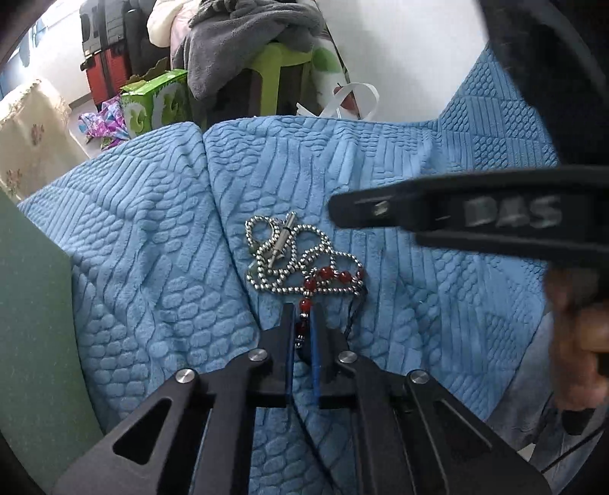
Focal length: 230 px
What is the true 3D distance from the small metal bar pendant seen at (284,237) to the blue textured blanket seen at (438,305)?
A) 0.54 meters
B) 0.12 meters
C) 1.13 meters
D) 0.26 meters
B
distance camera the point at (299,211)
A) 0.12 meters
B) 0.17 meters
B
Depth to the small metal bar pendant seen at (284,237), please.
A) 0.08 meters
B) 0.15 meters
B
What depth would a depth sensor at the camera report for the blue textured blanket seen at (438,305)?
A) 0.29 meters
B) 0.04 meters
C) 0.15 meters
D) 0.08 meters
C
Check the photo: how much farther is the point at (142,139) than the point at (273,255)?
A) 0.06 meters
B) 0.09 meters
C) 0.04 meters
C
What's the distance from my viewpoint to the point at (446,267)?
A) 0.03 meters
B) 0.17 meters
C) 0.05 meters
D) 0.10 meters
B
